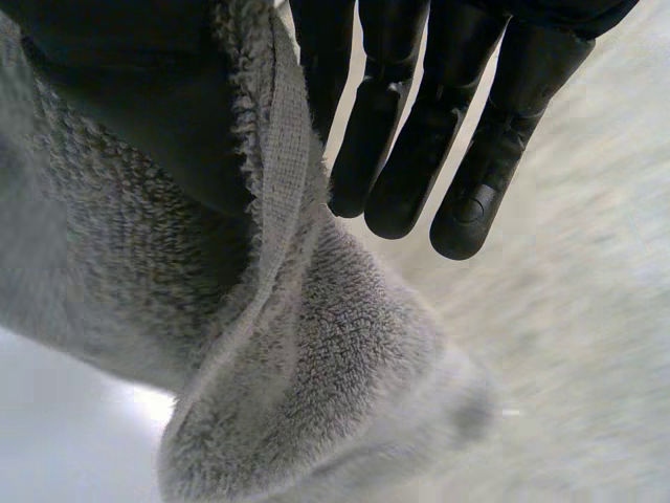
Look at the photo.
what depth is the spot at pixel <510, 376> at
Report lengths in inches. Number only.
21.5
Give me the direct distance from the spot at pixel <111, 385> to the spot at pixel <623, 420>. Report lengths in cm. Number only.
63.0
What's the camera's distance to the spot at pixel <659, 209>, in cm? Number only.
55.7
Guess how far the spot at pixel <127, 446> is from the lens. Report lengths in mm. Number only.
446
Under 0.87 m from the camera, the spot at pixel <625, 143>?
yes
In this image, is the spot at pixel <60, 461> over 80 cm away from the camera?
no
